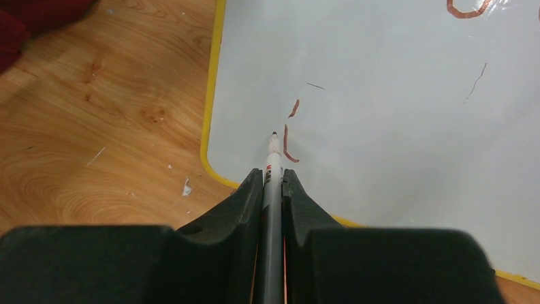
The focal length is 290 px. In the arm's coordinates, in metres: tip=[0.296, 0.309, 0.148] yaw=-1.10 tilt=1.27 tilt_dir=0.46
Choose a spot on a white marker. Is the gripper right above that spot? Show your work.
White marker: at (274, 164)
Spot straight below the gripper: (273, 215)
Offset right in the picture: about 0.000 m
Offset up in the picture: about 0.006 m
Picture right, in the arm's axes = (cos(yaw), sin(yaw)) = (cos(-1.10), sin(-1.10)) = (0.454, -0.891)
Picture up, in the arm's axes = (-sin(yaw), cos(yaw)) = (0.891, 0.454)
Move = offset right * picture right + offset up * picture up = 0.000 * (0.454, -0.891) + 0.006 * (0.891, 0.454) = (0.005, 0.003) m
Goal = tip + move = (0.296, 0.309) + (0.005, 0.003) = (0.301, 0.312) m
Length of the move = sqrt(0.005^2 + 0.003^2) = 0.006 m
Lined up (within 0.02 m)? 0.006 < 0.02, so yes
